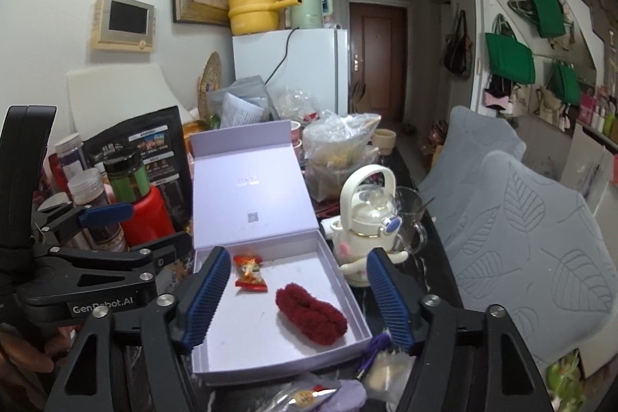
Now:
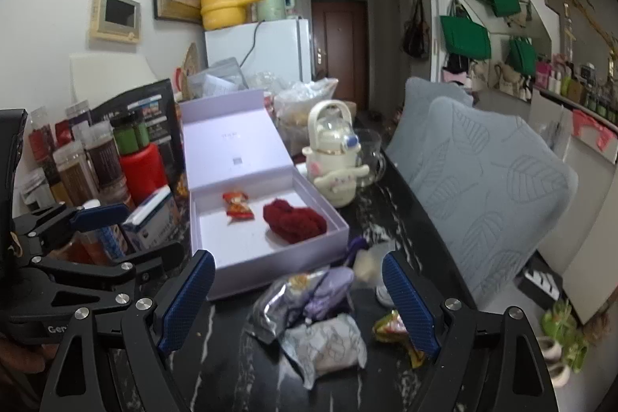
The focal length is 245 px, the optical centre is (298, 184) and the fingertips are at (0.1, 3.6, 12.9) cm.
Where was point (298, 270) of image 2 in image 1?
[306, 371]
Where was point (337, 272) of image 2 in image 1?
[348, 391]
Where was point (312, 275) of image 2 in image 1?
[320, 393]
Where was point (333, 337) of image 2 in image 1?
out of view
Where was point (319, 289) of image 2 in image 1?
[325, 406]
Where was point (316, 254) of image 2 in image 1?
[329, 359]
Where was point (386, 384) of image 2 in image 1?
out of view
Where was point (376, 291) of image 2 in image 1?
[386, 404]
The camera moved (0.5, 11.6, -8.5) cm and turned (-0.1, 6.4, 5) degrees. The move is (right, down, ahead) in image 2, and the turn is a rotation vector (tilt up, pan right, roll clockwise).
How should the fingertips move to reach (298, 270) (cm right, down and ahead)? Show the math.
Same point in image 1: (306, 371)
Lens distortion: too large to triangulate
Depth by eye ≈ 33.8 cm
Right of the camera ≈ -0.1 cm
Down from the camera ≈ 12.4 cm
Offset = (right, down, depth) − fingertips = (-0.1, 12.4, 33.8) − (0.1, 3.6, 12.9) = (-0.2, 8.8, 20.9) cm
Between the fingers? no
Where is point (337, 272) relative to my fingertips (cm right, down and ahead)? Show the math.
Same point in image 1: (348, 391)
Lens distortion: too large to triangulate
Depth by eye ≈ 28.6 cm
Right of the camera ≈ 4.8 cm
Down from the camera ≈ 10.9 cm
Offset = (right, down, depth) − fingertips = (4.8, 10.9, 28.6) − (0.1, 3.6, 12.9) = (4.7, 7.3, 15.7) cm
Between the fingers? no
